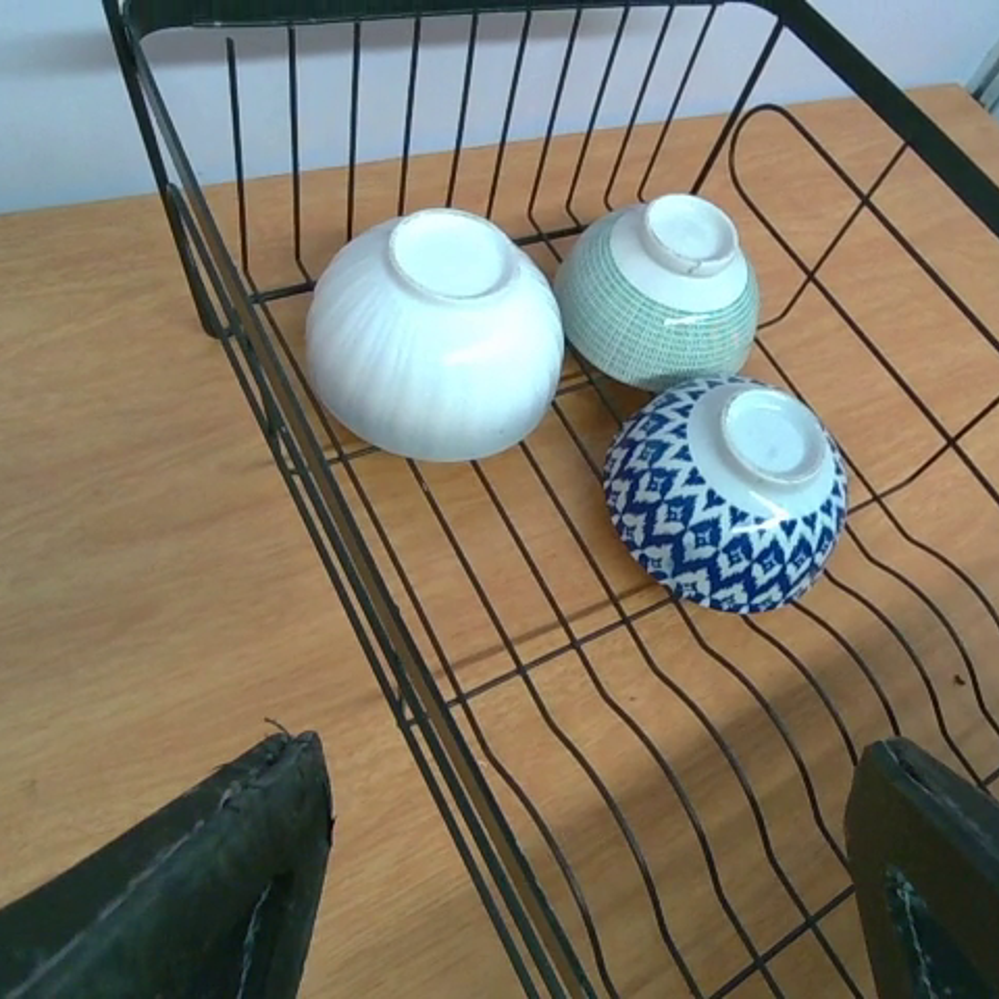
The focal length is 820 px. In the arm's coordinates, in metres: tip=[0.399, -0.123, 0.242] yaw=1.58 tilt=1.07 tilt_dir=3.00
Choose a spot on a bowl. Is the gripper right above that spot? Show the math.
Bowl: pixel (433, 321)
Spot straight below the gripper: (408, 951)
Offset right in the image ≈ -0.025 m (measured in the arm's xy plane; from this camera angle, the point appears right of the landing spot)
Offset up in the image ≈ 0.213 m
Image right, in the arm's axes = (cos(yaw), sin(yaw)) = (cos(1.58), sin(1.58)) = (-0.009, 1.000)
Image up, in the arm's axes = (-sin(yaw), cos(yaw)) = (-1.000, -0.009)
Move = offset right × image right + offset up × image up = -0.025 × (-0.009, 1.000) + 0.213 × (-1.000, -0.009) = (-0.213, -0.027) m
New position = tip + move = (0.399, -0.123) + (-0.213, -0.027) = (0.186, -0.150) m
Distance to move = √((-0.213)² + (-0.027)²) = 0.215 m
Lined up (within 0.02 m)? 0.215 ≥ 0.02, so no
